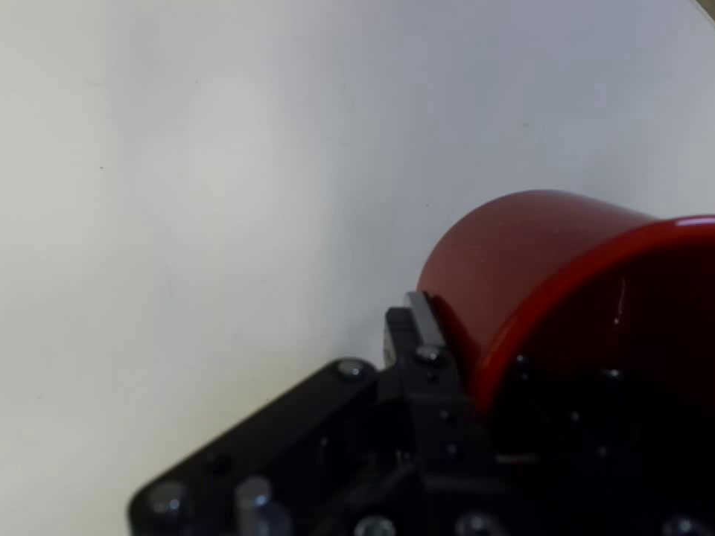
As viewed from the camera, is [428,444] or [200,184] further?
[200,184]

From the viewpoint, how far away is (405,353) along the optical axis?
5.01 inches

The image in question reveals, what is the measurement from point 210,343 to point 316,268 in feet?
0.250

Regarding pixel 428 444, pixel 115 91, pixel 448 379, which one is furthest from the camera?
pixel 115 91

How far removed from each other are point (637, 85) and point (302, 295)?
0.654ft

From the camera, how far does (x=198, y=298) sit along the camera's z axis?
0.299 m

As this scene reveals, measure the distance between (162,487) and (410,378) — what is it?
0.173ft

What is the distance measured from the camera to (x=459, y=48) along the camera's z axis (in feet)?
0.873

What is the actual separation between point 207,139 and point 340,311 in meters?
0.116

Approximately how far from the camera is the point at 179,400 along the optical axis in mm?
319

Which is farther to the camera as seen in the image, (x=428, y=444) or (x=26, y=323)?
(x=26, y=323)

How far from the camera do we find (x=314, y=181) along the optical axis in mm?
282

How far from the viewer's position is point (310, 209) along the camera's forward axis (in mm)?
286

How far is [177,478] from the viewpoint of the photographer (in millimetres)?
90

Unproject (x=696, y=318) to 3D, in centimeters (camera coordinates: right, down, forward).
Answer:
(10.7, 1.6, 17.8)

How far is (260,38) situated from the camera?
10.23 inches

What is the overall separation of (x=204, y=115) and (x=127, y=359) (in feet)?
0.482

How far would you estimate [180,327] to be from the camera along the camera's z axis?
304 mm

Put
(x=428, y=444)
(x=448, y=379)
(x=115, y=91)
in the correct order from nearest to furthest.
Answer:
(x=428, y=444), (x=448, y=379), (x=115, y=91)

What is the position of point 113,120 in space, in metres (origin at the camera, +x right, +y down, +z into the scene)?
(-0.122, -0.074, 0.267)

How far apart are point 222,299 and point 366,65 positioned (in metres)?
0.145

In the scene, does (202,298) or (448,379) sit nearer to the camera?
(448,379)

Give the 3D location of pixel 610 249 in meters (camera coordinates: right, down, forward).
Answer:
(0.054, -0.004, 0.121)
